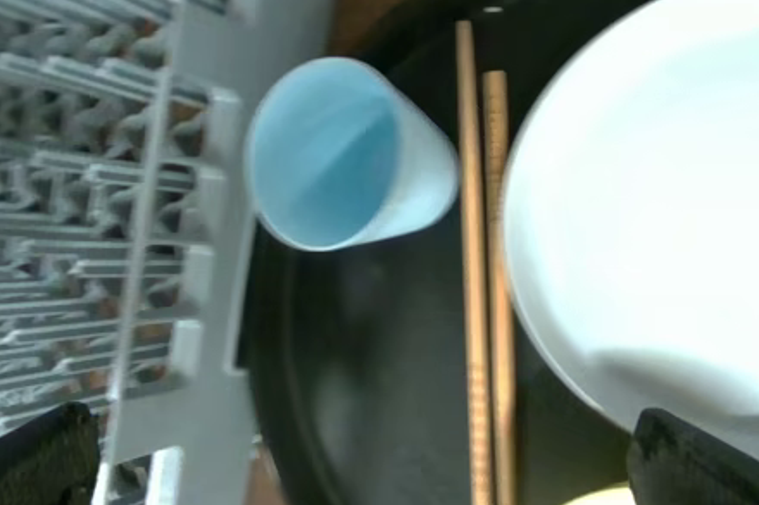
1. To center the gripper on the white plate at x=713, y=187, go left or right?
right
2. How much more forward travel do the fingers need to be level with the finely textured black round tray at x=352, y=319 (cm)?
19.3 centimetres
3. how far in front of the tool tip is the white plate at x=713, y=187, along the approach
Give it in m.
0.146 metres
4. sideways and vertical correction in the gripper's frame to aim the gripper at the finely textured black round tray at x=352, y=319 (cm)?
0.6 centimetres to the left and 10.6 centimetres down
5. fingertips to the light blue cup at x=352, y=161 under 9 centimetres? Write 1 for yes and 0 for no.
0
